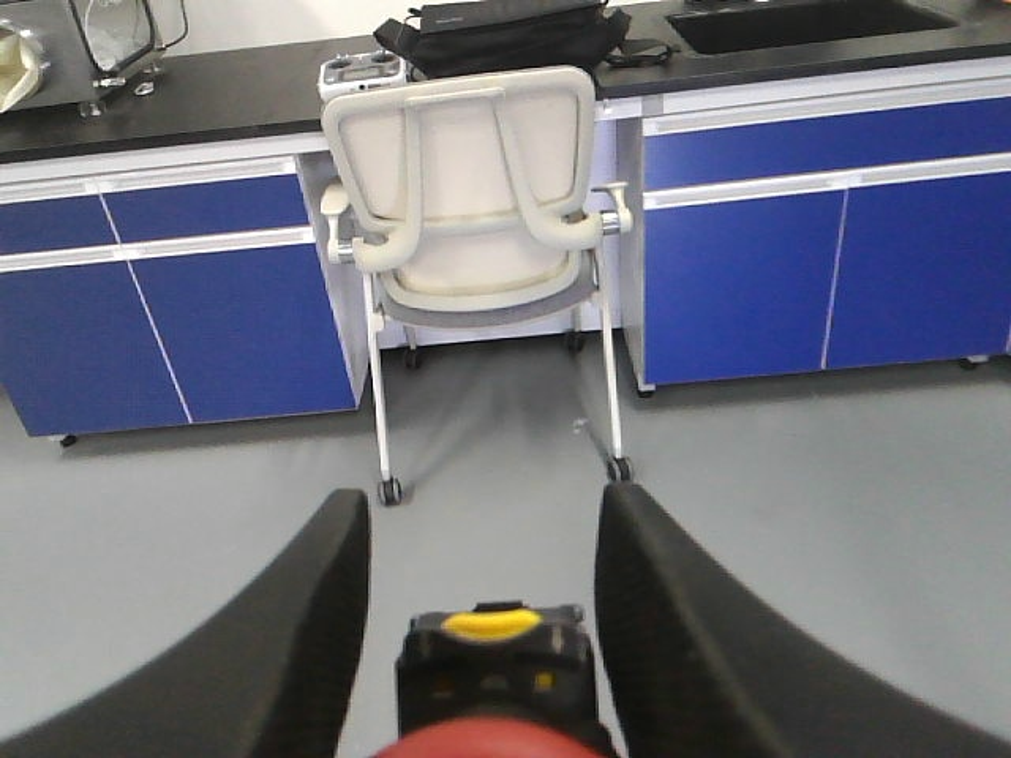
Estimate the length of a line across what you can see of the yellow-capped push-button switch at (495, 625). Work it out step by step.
Real size ≈ 1.3 cm
Opposite edges: (444, 629), (539, 622)
Apparent size = √((539 − 444)² + (629 − 622)²) = 95 px
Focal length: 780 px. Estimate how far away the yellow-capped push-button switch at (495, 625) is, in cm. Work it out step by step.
Depth = focal length × real size ÷ apparent size = 780 × 1.3 ÷ 95 = 10.7 cm
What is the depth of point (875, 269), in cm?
161.4
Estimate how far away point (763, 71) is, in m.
1.392
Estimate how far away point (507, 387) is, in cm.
196.1
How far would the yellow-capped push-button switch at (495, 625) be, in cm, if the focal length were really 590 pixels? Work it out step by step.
Depth = focal length × real size ÷ apparent size = 590 × 1.3 ÷ 95 = 8.1 cm
